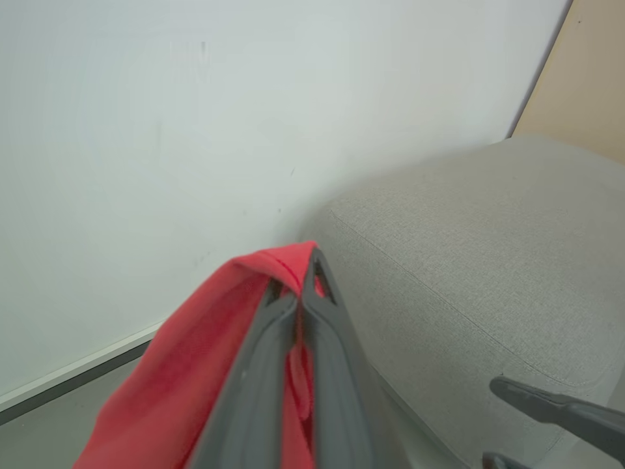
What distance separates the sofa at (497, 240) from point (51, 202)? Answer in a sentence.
Taking depth into account, the sofa at (497, 240) and point (51, 202) are 679 mm apart.
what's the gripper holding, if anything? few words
a piece of red cloth
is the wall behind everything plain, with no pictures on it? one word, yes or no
yes
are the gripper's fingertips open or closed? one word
closed
